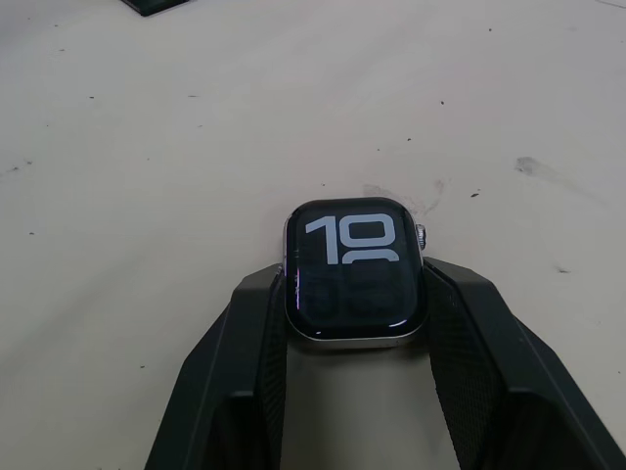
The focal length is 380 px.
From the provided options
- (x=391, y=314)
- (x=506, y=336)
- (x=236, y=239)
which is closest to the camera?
(x=506, y=336)

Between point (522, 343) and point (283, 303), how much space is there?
0.049m

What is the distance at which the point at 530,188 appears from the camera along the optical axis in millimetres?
123

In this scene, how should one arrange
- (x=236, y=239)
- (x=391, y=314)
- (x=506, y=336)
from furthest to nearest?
(x=236, y=239) → (x=391, y=314) → (x=506, y=336)

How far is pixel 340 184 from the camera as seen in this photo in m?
0.123

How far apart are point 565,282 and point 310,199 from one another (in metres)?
0.076

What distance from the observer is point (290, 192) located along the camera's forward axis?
12.2 cm

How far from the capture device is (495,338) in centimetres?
6.3

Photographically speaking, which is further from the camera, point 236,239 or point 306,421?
point 236,239

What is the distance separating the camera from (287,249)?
0.318 ft

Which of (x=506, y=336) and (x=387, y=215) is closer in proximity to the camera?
(x=506, y=336)

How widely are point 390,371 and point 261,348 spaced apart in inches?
1.74

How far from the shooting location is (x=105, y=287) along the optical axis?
0.103 m

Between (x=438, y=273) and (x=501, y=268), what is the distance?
30mm

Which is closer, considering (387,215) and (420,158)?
(387,215)

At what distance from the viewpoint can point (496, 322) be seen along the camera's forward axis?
6.6 centimetres

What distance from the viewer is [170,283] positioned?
0.104 meters

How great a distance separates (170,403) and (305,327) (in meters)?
0.034

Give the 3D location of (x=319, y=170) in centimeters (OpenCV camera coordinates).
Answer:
(0.3, -2.1, 12.7)

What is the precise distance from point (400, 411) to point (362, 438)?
11mm

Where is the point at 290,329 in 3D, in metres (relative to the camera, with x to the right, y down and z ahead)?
(-0.005, 0.022, 0.089)

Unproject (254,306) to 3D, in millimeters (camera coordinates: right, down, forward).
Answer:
(-11, 14, 75)

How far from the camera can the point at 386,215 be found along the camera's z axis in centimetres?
10.0
